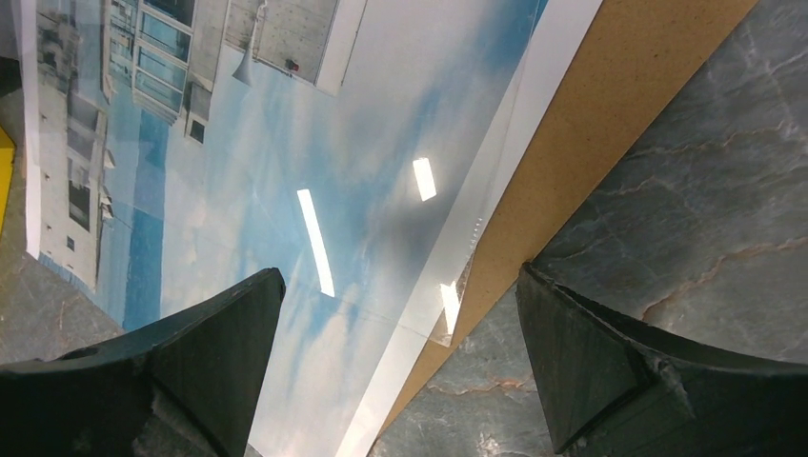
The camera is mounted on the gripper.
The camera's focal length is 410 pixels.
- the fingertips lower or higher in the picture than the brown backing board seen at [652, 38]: lower
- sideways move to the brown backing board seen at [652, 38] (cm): 7.3 to the right
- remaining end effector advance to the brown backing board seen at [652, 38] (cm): 3.4
